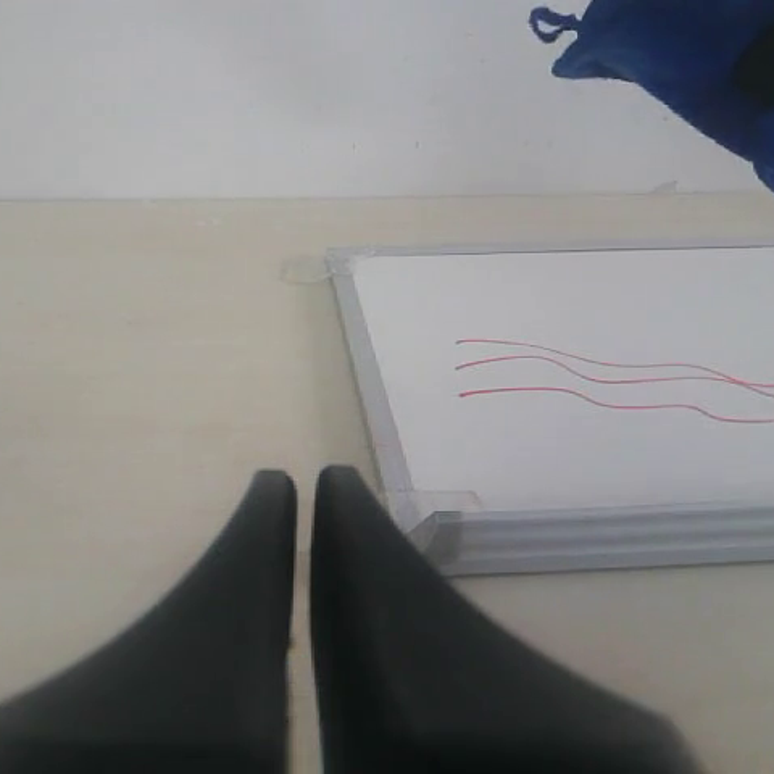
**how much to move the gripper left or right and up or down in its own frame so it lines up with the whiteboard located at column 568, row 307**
right: 6.6 inches, down: 3.3 inches

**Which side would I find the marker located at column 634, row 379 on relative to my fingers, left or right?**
right

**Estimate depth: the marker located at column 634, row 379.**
17.8 inches

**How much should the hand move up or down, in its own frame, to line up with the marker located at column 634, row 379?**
down: 4.0 inches

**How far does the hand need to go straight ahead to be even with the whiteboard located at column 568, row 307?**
15.6 inches

